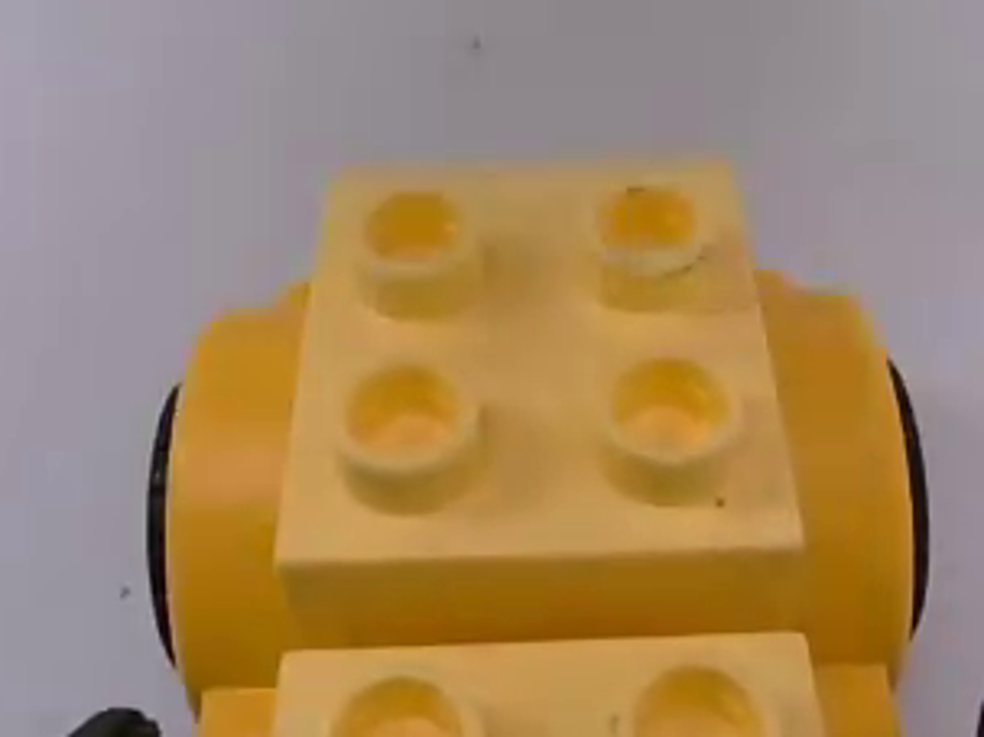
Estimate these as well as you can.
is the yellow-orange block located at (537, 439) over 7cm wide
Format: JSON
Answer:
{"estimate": false}
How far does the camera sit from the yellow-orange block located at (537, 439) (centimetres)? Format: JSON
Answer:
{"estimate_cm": 8.1}
